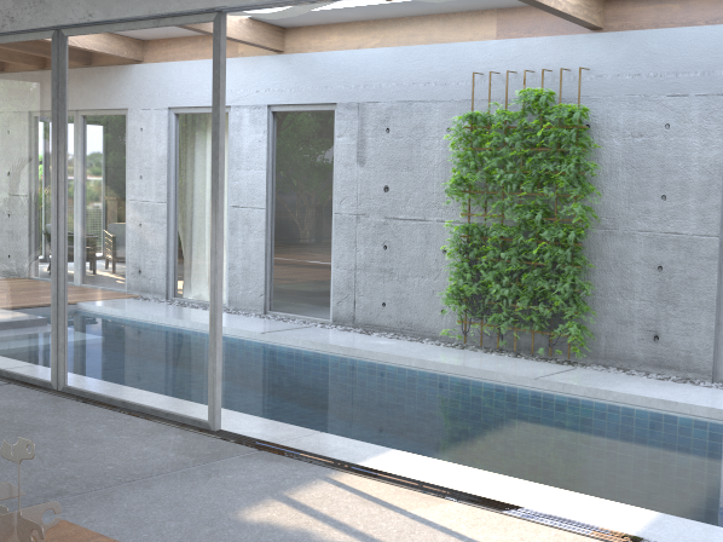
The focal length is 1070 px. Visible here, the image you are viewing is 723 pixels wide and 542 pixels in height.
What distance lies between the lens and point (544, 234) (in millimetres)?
9826

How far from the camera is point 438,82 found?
10.9 m

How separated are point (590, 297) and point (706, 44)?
245 centimetres

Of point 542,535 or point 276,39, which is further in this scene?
point 276,39

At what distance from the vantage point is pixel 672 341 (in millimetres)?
9350

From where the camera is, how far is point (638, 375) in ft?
30.8

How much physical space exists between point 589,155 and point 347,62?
3293 millimetres

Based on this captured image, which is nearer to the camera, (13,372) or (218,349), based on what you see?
(218,349)

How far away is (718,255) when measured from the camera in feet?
29.6

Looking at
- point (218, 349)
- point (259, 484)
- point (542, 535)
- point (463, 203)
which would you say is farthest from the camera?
point (463, 203)

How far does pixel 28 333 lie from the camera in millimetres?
8613

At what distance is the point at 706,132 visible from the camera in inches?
356

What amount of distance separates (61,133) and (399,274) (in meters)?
4.33

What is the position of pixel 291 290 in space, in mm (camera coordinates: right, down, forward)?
(-810, 233, 12628)

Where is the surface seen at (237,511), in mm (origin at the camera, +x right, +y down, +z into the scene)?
(-627, 1220, 5508)

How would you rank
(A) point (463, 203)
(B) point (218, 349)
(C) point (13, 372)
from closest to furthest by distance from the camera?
(B) point (218, 349), (C) point (13, 372), (A) point (463, 203)

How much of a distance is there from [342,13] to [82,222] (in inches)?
179

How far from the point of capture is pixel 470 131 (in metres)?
10.5

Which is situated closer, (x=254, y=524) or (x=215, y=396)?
(x=254, y=524)

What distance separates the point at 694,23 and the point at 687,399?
3282 millimetres

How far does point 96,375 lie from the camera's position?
8.03 metres

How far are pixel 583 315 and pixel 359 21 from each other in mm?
4253

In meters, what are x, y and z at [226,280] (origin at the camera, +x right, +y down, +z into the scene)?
(-1.66, 0.11, 13.33)
